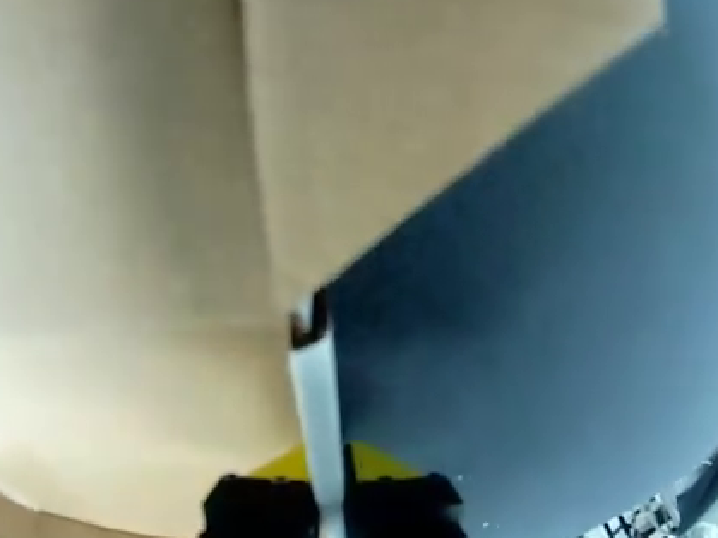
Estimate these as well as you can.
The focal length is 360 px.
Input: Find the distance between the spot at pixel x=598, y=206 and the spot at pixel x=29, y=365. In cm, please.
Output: Roughly 19 centimeters.
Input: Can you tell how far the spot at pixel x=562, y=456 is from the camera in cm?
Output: Roughly 13 centimeters.
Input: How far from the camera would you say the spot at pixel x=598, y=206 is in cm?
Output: Roughly 8 centimeters.
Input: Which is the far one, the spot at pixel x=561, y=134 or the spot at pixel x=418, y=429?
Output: The spot at pixel x=418, y=429.
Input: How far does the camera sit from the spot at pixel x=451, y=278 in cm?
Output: Roughly 9 centimeters.
